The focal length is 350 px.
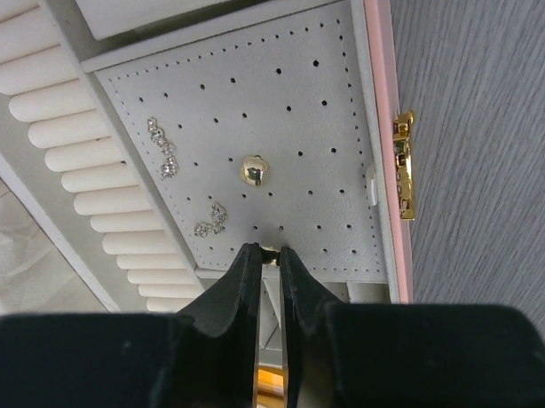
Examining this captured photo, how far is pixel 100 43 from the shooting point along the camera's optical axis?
4.92 inches

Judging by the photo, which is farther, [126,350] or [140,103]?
[140,103]

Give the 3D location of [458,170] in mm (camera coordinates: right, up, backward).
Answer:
(101, 18, -186)

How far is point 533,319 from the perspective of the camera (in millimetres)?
231

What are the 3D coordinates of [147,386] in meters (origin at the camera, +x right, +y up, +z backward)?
(-0.011, -0.016, -0.030)

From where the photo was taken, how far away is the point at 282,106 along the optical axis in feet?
0.372

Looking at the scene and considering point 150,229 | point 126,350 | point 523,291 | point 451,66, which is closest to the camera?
point 126,350

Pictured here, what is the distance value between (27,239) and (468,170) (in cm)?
23.8

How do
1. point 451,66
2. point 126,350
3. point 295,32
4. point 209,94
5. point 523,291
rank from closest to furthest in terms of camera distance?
point 126,350 < point 295,32 < point 209,94 < point 451,66 < point 523,291

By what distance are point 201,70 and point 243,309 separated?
0.079 m

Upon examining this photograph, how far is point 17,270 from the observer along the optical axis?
0.596ft

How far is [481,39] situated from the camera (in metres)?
0.149

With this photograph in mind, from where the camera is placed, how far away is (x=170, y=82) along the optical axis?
12.1 cm

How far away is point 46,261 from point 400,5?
222 mm

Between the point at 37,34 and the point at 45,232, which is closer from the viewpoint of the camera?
the point at 37,34

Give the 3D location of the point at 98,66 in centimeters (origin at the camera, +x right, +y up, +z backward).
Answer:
(-6.2, 4.9, -12.4)

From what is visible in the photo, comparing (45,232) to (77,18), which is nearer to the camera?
(77,18)

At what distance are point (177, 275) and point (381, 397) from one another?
186mm

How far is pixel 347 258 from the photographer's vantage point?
0.141 metres

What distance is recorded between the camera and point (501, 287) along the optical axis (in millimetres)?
224

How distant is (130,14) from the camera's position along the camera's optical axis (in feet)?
0.358

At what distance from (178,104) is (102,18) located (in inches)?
1.37
